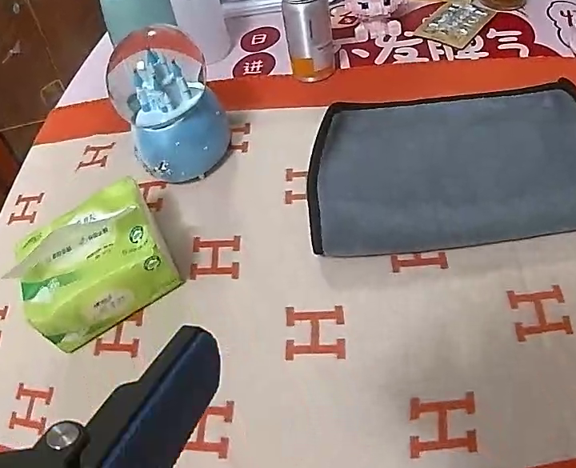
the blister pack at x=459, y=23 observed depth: 57.5 cm
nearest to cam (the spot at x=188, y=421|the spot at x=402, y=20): the spot at x=188, y=421
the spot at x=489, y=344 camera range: 33.3 cm
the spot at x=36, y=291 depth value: 37.1 cm
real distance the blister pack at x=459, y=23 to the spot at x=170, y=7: 38.1 cm
